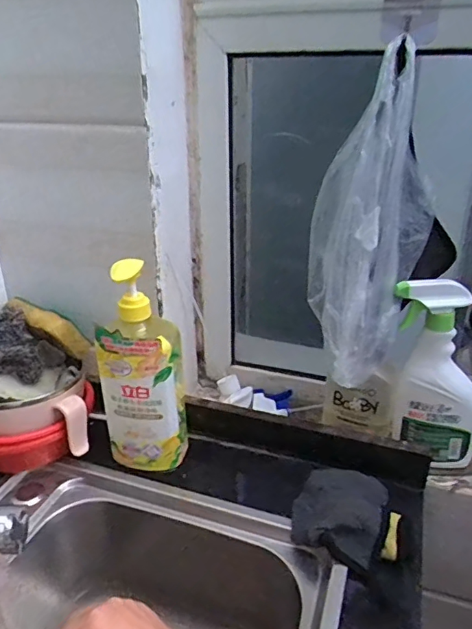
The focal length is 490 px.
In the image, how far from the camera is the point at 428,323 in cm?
57.3

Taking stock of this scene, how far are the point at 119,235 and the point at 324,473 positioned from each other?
0.381 metres

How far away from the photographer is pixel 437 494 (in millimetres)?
619

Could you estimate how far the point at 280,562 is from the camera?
0.529 m

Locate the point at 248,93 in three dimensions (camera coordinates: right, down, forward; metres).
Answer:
(0.028, -0.516, 1.151)

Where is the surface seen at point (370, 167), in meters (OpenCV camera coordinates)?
(0.142, -0.155, 0.520)

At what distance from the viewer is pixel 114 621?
406mm

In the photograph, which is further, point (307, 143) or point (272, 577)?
point (307, 143)

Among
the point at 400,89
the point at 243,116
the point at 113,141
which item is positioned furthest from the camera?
the point at 243,116

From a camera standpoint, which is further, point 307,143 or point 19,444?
point 307,143

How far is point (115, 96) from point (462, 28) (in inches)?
13.72

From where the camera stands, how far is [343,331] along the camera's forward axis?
562mm

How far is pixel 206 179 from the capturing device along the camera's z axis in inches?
25.91

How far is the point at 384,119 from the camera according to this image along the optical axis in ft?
1.685

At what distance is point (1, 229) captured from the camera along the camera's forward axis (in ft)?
2.229

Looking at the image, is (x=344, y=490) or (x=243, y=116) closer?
(x=344, y=490)

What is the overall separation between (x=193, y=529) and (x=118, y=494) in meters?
0.104

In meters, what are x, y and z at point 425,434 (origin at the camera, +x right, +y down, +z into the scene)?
(0.236, 0.149, 0.613)

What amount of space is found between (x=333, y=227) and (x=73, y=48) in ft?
1.119

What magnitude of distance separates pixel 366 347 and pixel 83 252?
37.3cm

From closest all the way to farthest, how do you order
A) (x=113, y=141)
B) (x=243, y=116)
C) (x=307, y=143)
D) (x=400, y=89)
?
(x=400, y=89)
(x=113, y=141)
(x=307, y=143)
(x=243, y=116)

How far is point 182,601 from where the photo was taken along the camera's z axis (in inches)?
23.68

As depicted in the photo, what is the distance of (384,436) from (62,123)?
1.759 ft
